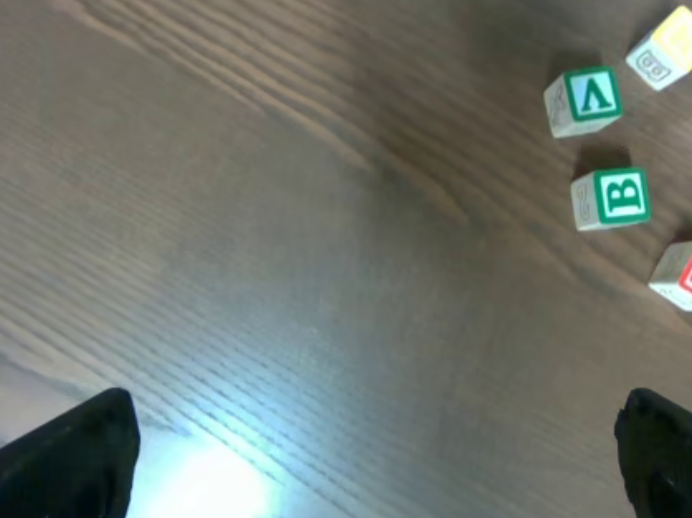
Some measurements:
> Left/right offset of the block @ (679,42) with respect to the end effector in cm? Digits only. Positive means right.
+17.5
> How much further along its pointing direction must the tool tip go to reach the level of the block @ (679,42) in cm? Digits only.
25.2
> In its own camera frame, must the tool tip rise or drop to point straight at the block @ (679,42)?
up
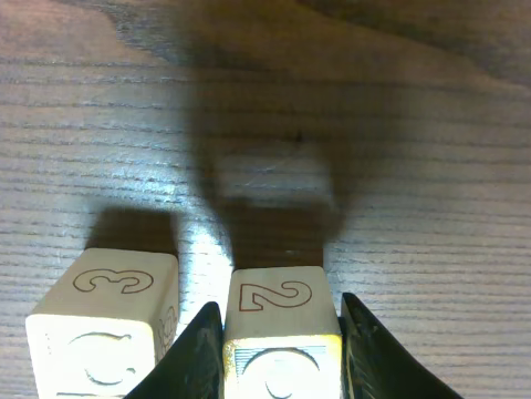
> Left/right offset of the block @ (102,321) with respect to the end effector in cm? Digits only. Positive means right.
-3.9
> In its own camera frame, must the tool tip rise or drop to point straight at the block @ (102,321)?
up
